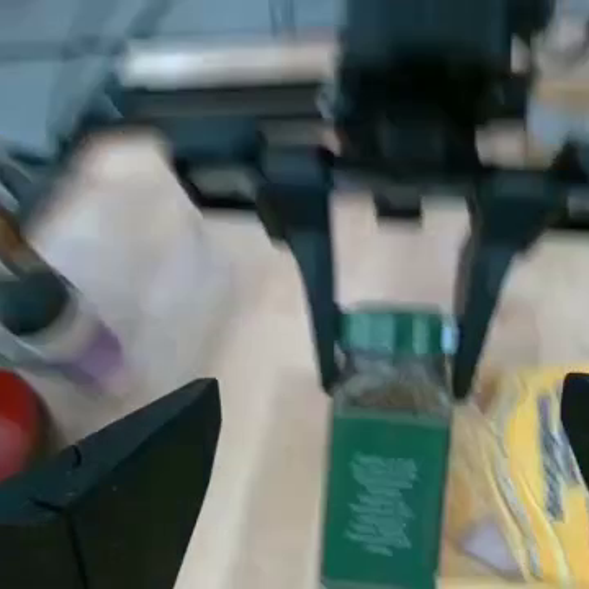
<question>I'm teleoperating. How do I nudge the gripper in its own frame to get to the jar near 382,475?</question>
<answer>right by 0.4 centimeters, down by 6.1 centimeters and forward by 5.1 centimeters</answer>
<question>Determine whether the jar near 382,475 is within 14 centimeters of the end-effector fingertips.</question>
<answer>yes</answer>
